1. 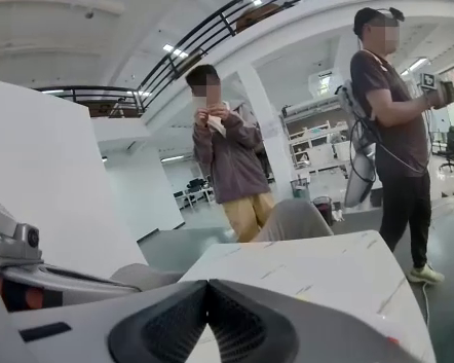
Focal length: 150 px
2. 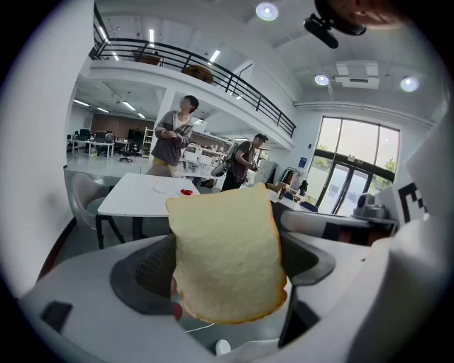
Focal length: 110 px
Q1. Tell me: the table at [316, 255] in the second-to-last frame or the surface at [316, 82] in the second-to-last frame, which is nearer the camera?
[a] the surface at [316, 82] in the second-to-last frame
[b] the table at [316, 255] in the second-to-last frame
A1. [b]

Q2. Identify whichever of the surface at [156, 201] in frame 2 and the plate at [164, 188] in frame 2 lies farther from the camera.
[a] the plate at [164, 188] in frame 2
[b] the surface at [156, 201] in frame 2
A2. [a]

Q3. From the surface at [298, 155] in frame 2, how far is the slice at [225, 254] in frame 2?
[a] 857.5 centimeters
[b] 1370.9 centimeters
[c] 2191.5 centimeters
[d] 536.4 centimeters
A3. [d]

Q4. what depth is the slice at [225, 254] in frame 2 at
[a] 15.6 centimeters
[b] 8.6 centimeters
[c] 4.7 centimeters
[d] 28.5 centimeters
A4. [b]

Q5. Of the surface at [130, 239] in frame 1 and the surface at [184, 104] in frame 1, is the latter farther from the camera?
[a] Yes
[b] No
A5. [a]

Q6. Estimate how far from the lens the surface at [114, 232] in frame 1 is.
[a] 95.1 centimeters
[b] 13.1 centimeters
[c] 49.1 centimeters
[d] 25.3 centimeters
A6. [a]

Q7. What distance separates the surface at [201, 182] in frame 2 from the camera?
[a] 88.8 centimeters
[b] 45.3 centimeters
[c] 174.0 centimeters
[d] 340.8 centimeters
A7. [d]

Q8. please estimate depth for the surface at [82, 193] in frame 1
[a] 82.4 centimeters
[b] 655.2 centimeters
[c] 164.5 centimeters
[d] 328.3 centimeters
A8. [a]

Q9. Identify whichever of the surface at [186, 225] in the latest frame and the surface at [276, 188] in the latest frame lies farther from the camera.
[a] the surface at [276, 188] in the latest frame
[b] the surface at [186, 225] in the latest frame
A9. [a]

